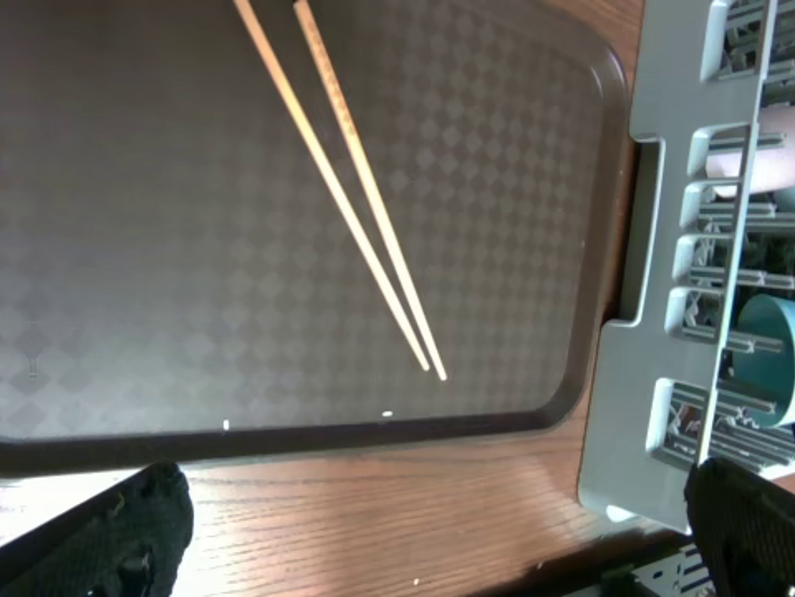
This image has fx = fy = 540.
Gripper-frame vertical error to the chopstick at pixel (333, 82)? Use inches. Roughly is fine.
2in up

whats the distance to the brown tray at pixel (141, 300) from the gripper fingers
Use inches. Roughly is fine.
9in

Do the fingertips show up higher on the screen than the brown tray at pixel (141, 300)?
no

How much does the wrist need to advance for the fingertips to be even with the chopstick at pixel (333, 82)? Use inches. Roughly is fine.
10in

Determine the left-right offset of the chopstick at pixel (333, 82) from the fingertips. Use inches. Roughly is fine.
2in to the left

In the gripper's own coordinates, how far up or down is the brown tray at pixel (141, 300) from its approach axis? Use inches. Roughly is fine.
2in down

